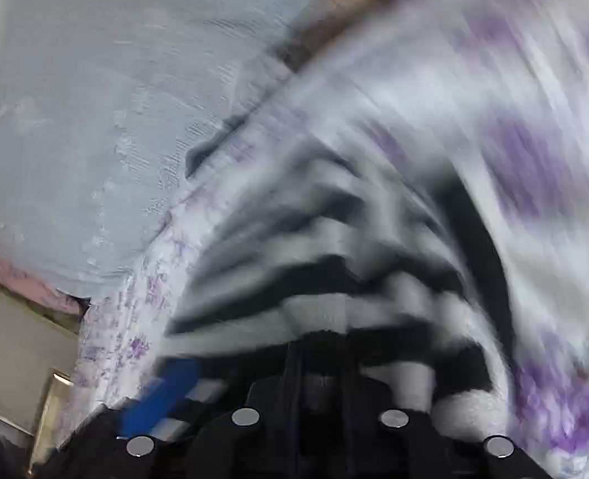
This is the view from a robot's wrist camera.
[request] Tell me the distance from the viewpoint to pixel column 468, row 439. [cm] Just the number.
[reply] 7.1
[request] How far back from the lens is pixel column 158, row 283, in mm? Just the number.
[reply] 480
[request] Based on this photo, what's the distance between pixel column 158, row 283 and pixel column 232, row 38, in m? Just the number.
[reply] 0.366
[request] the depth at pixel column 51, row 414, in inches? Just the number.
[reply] 50.7
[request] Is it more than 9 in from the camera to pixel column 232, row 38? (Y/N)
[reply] Y.
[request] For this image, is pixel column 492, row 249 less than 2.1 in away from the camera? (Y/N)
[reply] N.
